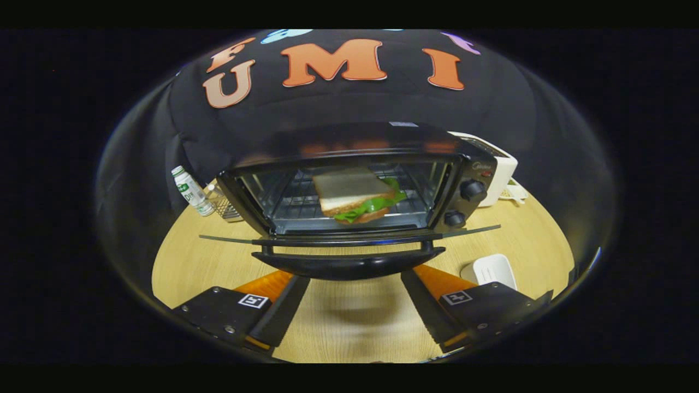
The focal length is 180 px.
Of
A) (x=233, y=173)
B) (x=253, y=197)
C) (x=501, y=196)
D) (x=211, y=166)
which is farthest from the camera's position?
(x=211, y=166)

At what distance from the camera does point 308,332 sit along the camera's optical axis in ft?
0.605

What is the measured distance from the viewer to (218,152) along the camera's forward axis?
60.6 centimetres

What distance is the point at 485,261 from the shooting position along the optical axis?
0.658 feet

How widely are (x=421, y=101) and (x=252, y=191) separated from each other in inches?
21.94

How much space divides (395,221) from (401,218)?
1.2 cm

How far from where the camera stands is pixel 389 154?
0.609 feet

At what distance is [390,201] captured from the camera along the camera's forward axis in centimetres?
25.8

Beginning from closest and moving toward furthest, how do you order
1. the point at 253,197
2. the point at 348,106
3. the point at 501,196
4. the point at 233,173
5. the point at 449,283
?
the point at 449,283
the point at 233,173
the point at 253,197
the point at 501,196
the point at 348,106

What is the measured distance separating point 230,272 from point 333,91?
2.002ft

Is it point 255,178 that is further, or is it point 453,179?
point 255,178

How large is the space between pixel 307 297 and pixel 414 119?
61.9cm

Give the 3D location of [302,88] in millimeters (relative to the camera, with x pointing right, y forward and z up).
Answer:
(-162, 432, 414)

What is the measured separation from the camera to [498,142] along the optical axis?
0.520 meters

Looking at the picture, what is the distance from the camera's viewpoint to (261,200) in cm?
26.0

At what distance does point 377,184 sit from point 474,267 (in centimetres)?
21.0

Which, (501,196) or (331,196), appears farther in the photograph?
(501,196)

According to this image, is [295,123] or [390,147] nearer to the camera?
[390,147]

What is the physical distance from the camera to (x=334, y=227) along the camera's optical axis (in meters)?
0.306

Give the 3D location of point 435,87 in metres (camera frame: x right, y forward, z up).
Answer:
(0.260, 0.408, 0.429)

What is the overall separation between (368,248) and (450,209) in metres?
0.155

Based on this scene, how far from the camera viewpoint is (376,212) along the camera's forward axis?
0.820 ft

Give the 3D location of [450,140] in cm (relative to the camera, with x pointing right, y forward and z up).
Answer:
(14.5, 22.5, 10.9)
